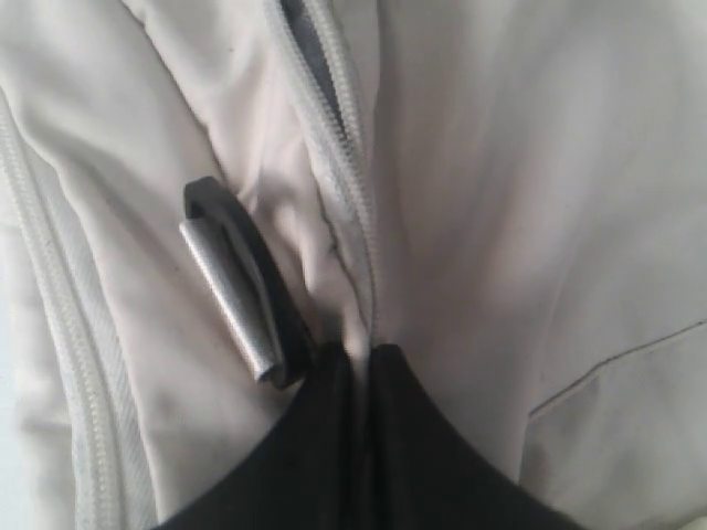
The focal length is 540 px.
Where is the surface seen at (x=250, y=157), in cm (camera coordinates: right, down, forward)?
(-2.5, -2.0, 13.3)

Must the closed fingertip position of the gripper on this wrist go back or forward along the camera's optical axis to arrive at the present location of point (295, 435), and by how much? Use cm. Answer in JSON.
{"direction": "back", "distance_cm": 3.9}

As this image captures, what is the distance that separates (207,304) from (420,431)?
0.068 metres

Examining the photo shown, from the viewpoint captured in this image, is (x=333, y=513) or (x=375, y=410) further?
(x=375, y=410)

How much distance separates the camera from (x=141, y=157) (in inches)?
5.26

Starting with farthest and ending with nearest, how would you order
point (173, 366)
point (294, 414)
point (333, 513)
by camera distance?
point (173, 366) > point (294, 414) > point (333, 513)

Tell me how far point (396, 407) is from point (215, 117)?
0.084 meters

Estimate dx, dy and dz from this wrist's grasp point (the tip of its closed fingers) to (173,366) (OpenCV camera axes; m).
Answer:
(-0.043, -0.003, 0.007)

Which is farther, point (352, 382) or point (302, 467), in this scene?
point (352, 382)

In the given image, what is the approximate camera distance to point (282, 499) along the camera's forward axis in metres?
0.065

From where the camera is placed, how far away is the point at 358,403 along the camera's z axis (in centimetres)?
9.9

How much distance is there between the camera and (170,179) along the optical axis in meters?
0.133

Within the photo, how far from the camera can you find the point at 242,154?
0.133 meters

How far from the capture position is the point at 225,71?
13.4 centimetres

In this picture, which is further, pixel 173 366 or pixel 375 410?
pixel 173 366

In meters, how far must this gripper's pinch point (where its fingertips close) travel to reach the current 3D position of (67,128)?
0.093

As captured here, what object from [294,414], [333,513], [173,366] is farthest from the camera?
[173,366]

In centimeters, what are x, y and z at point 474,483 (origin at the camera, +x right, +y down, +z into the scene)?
(1.5, 3.0, 6.9)

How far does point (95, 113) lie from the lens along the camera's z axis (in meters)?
0.135

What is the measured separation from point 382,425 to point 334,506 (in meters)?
0.021

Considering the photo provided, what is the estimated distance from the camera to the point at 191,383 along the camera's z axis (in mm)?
126

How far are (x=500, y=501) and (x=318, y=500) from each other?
21 mm

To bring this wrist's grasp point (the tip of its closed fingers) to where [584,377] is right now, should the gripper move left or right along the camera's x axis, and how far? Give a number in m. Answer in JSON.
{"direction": "right", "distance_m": 0.063}

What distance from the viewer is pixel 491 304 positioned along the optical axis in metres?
0.147

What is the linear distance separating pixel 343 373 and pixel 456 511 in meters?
0.041

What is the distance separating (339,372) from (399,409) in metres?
0.016

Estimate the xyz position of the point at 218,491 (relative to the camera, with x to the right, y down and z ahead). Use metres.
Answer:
(-0.016, 0.031, 0.067)
